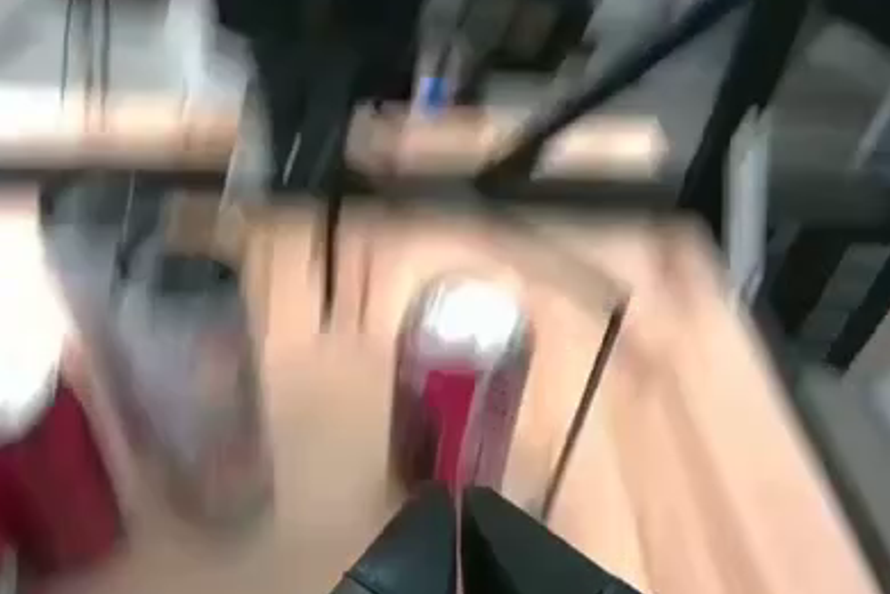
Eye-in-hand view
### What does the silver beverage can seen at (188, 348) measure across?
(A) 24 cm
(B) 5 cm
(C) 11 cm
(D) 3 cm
B

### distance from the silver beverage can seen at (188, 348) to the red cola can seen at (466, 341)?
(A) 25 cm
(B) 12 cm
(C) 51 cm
B

